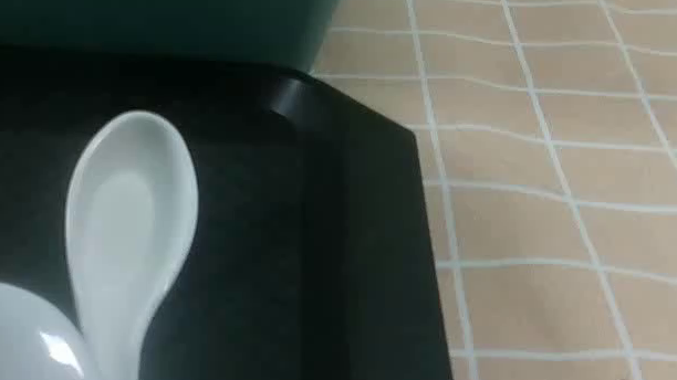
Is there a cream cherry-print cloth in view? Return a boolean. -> False
